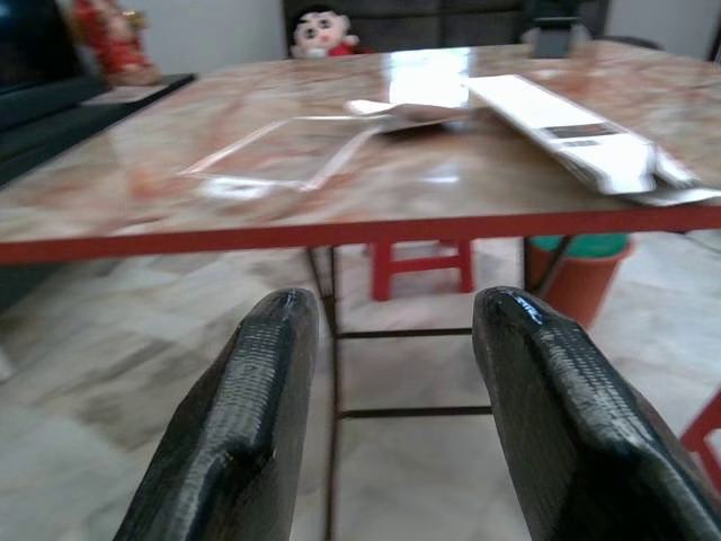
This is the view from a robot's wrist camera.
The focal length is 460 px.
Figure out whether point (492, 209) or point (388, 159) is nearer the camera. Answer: Point (492, 209)
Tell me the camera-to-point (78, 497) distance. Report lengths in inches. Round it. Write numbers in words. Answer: Thirty-six inches
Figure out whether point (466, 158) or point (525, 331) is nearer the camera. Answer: Point (525, 331)
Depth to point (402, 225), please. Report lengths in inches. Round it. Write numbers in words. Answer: Twelve inches
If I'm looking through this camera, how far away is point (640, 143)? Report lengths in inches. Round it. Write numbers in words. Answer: Twelve inches
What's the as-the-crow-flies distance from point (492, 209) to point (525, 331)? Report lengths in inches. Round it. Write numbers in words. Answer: Ten inches
